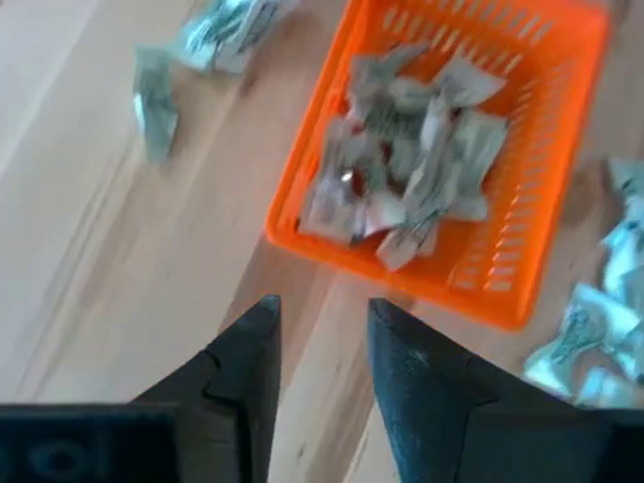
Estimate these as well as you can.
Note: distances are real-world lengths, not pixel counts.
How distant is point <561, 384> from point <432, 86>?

roughly 170 millimeters

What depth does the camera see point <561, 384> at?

roughly 232 millimeters

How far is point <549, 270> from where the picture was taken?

roughly 246 millimeters

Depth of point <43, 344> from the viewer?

roughly 204 millimeters

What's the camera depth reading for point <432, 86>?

roughly 238 millimeters

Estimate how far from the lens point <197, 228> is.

roughly 222 millimeters

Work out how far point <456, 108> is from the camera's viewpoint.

roughly 240 millimeters

